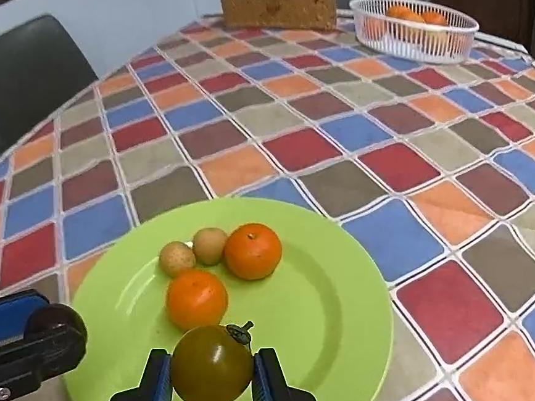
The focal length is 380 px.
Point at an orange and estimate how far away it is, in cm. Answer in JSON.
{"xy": [194, 295], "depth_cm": 23.9}
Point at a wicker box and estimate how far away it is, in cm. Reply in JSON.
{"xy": [303, 6], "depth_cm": 66.8}
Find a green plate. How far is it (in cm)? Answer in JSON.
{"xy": [321, 310], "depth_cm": 25.0}
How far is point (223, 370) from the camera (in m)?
0.112
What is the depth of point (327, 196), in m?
0.333
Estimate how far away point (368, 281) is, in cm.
24.2
